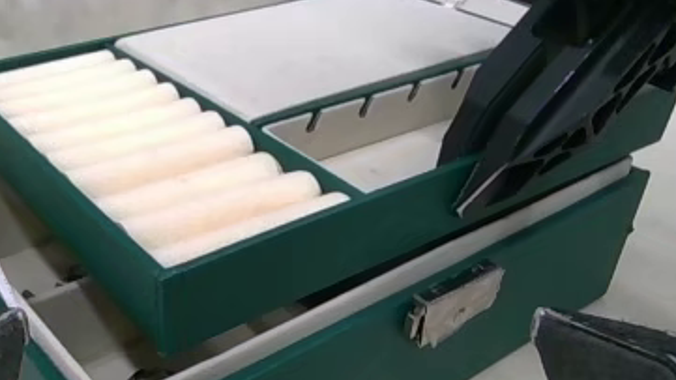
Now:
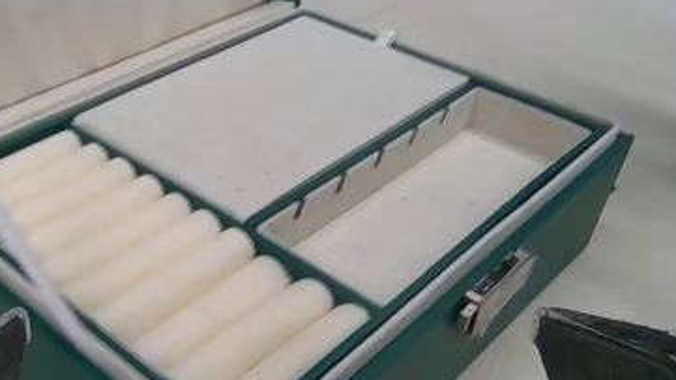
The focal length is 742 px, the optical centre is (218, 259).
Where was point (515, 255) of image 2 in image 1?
[481, 267]
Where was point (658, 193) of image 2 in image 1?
out of view
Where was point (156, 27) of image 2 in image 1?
hidden
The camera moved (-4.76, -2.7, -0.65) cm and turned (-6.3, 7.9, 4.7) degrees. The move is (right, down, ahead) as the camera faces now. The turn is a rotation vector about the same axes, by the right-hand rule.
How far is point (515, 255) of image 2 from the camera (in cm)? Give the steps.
In image 1: (481, 267)
Lens distortion: small
Corrected for the turn = (481, 267) rotated by (6.3, -7.9, -4.7) degrees = (368, 170)
Disparity in x = 368 − 515 = -147 px
Pixels from centre = 368 − 218 = 150 px
Depth = (focal length × move right − pixels from centre × move ahead) / disparity = (742 × (-4.76) − 150 × (-0.65)) / (-147) = (-3531.92 − (-97.5)) / (-147) = -3434.42 / (-147) = 23.4 cm
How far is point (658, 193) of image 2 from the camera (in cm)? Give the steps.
In image 1: out of view, so can't triangulate
Estimated depth ≈ 35.6 cm
